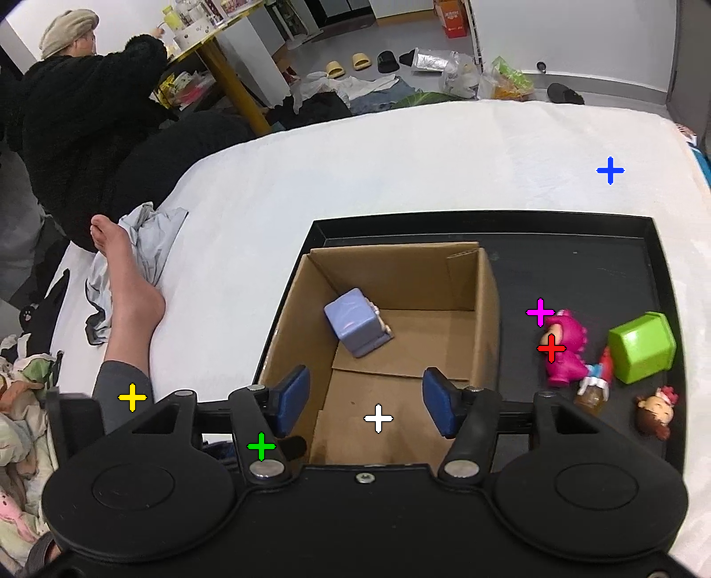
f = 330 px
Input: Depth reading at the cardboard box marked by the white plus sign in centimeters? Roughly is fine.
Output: 28 centimeters.
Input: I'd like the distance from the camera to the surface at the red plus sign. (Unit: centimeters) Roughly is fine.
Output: 25 centimeters.
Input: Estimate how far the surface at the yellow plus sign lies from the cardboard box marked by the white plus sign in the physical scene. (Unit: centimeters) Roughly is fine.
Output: 37 centimeters.
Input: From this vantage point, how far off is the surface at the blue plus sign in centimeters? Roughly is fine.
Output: 32 centimeters.
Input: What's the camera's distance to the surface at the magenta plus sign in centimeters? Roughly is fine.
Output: 29 centimeters.
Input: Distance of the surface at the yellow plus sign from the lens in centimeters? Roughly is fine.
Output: 37 centimeters.
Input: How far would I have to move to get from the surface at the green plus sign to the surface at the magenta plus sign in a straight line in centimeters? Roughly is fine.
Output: 30 centimeters.
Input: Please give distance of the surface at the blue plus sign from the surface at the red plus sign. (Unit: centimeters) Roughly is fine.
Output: 28 centimeters.
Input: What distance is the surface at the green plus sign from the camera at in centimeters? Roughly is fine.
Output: 6 centimeters.
